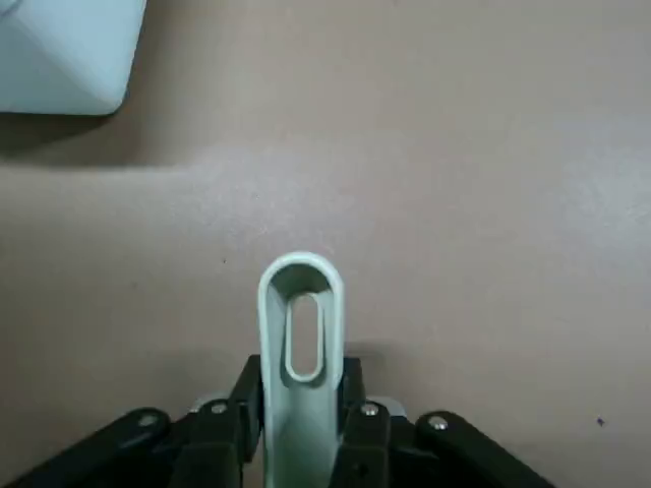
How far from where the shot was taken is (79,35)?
0.727ft

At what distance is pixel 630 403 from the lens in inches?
8.40

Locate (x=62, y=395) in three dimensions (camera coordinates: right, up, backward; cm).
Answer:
(-15.8, -8.7, -23.3)

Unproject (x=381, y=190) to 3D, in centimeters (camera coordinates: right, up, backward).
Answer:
(3.5, 3.7, -25.0)

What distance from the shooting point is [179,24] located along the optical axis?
288 mm

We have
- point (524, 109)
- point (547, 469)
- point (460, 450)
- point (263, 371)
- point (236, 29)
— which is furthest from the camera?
point (236, 29)

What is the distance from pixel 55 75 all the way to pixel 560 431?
34.7cm

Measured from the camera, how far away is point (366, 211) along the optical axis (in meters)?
0.247

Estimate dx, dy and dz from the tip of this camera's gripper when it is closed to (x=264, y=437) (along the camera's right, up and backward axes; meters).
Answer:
(-0.014, -0.017, 0.015)

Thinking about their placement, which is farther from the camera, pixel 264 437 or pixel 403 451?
pixel 264 437

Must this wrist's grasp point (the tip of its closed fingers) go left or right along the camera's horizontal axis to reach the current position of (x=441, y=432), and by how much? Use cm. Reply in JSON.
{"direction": "right", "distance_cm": 3.7}

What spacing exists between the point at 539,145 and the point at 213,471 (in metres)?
0.258

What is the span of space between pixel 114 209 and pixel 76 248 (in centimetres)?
3.4

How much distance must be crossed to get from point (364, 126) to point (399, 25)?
0.083 metres

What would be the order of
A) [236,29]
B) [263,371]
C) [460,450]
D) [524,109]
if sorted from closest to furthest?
[460,450], [263,371], [524,109], [236,29]

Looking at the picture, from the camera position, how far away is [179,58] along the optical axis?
282mm

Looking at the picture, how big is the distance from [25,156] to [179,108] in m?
0.112

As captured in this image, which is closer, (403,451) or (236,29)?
(403,451)

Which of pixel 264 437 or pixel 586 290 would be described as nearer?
pixel 264 437

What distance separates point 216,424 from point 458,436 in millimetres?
61

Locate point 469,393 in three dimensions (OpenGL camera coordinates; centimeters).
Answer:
(7.9, -8.1, -21.9)

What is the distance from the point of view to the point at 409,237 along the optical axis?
0.793 ft

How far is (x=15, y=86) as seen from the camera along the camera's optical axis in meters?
0.238

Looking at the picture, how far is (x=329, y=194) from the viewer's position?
0.824ft

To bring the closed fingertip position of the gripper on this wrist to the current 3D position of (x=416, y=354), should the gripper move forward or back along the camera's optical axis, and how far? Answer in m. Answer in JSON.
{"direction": "forward", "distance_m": 0.070}

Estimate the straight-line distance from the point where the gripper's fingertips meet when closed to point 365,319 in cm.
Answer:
8.3

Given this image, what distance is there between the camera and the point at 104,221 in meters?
0.257
